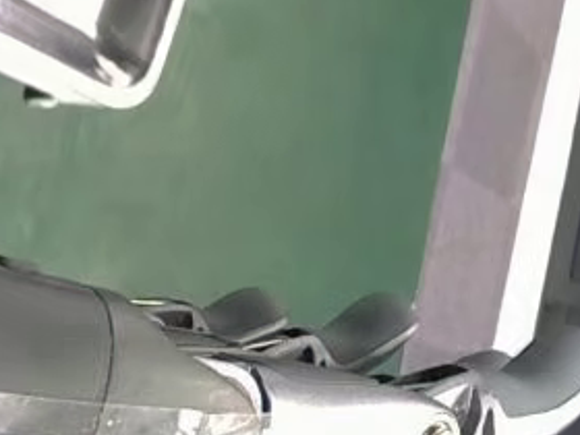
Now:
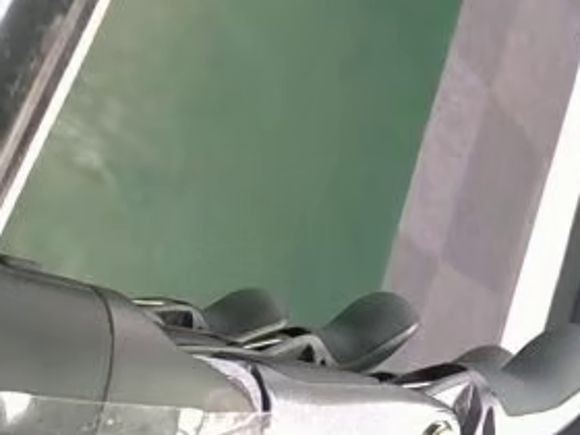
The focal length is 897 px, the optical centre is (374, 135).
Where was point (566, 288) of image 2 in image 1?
[573, 193]
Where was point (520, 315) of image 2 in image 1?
[528, 220]
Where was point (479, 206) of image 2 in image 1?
[482, 114]
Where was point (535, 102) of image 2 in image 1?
[529, 9]
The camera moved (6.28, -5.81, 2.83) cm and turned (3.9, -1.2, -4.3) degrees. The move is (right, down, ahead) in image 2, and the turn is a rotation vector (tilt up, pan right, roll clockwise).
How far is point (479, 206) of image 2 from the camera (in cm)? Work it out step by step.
Same point in image 1: (482, 114)
Lens distortion: small
Without the rotation = (482, 114) rotated by (-3.9, 1.2, 4.3) degrees = (500, 184)
Parallax in y = 184 - 206 = -22 px
Pixels from centre = 184 - 135 = 49 px
Depth = (focal length * move down - pixels from centre * move ahead) / parallax = (897 * (-5.81) - 49 * 2.83) / (-22) = (-5211.57 - 138.67) / (-22) = -5350.24 / (-22) = 243.2 cm
